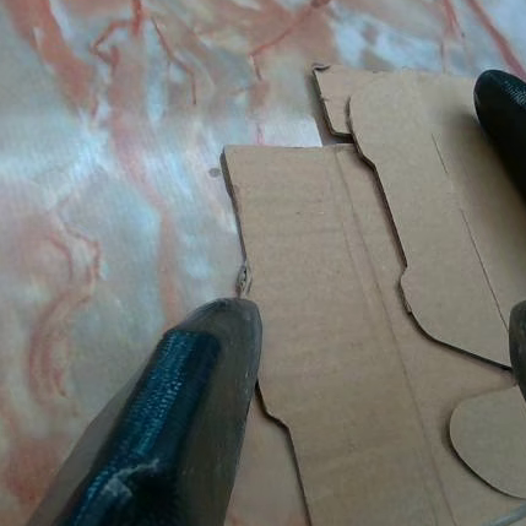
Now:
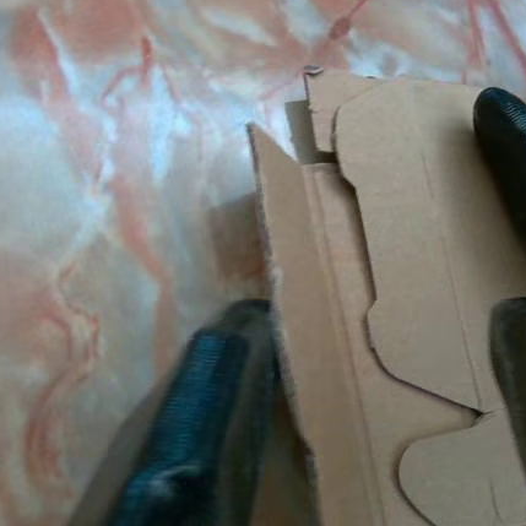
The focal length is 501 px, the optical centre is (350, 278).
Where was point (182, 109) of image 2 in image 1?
[174, 60]
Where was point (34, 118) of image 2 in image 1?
[28, 59]
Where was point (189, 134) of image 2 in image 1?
[183, 81]
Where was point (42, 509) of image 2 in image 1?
[46, 426]
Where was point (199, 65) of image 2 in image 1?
[189, 22]
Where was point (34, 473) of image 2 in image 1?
[37, 391]
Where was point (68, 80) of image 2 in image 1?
[61, 28]
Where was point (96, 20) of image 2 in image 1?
out of view
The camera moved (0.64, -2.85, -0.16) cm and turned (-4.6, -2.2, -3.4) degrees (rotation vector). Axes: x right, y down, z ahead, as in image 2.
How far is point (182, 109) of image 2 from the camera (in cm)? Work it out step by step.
In image 1: (174, 60)
Lens distortion: small
Without the rotation = (174, 60) rotated by (4.6, 2.2, 3.4) degrees = (203, 3)
Shift in y = 3 - 109 = -106 px
Pixels from centre = 3 - 278 = -275 px
Depth = (focal length * move down - pixels from centre * move ahead) / shift = (501 * (-2.85) - (-275) * (-0.16)) / (-106) = (-1427.85 - 44) / (-106) = -1471.85 / (-106) = 13.9 cm
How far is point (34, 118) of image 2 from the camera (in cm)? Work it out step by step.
In image 1: (28, 59)
Lens distortion: small
Without the rotation = (28, 59) rotated by (4.6, 2.2, 3.4) degrees = (57, -4)
Shift in y = -4 - 118 = -122 px
Pixels from centre = -4 - 278 = -282 px
Depth = (focal length * move down - pixels from centre * move ahead) / shift = (501 * (-2.85) - (-282) * (-0.16)) / (-122) = (-1427.85 - 45.12) / (-122) = -1472.97 / (-122) = 12.1 cm
